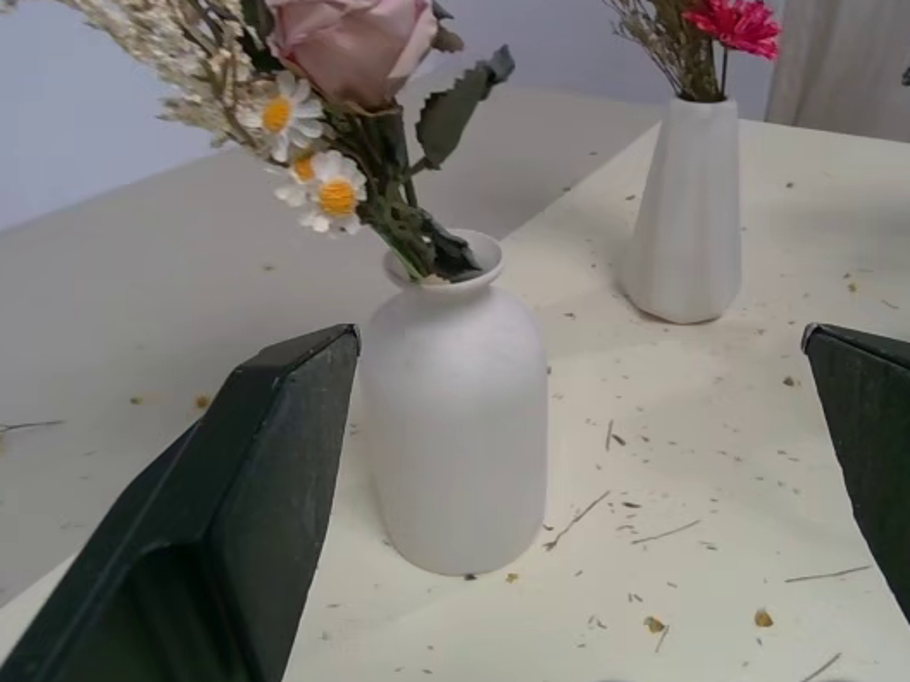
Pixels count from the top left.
Q1. teleop here, will the tall vase near x=455, y=398 fit between the pads at 11 centimetres open? (yes/no)
A1. Yes

Q2. What's the depth to the tall vase near x=455, y=398?
A2. Roughly 23.8 centimetres

